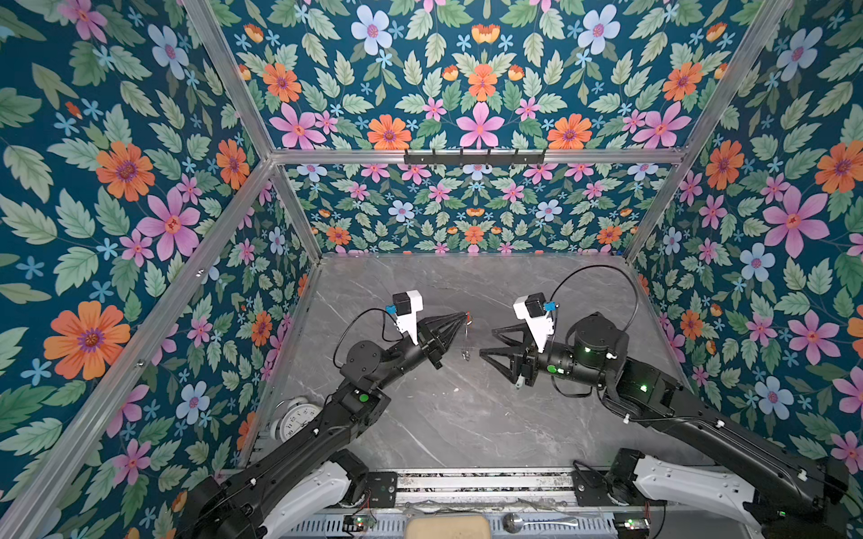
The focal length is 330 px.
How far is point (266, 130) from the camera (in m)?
0.90
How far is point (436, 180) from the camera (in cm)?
103.5
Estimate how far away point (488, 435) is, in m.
0.84
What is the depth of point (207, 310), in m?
0.75
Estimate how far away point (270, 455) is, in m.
0.47
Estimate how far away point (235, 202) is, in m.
0.81
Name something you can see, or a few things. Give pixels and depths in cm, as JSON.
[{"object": "aluminium frame bar", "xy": [153, 337], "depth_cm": 58.0}, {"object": "aluminium frame horizontal bar back", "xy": [278, 158], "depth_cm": 94.5}, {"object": "black hook rack", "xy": [490, 158], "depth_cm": 94.0}]
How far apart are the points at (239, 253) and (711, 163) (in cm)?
127.9
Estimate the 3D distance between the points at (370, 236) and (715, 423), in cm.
107.2
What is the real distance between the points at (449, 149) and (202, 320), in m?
0.75
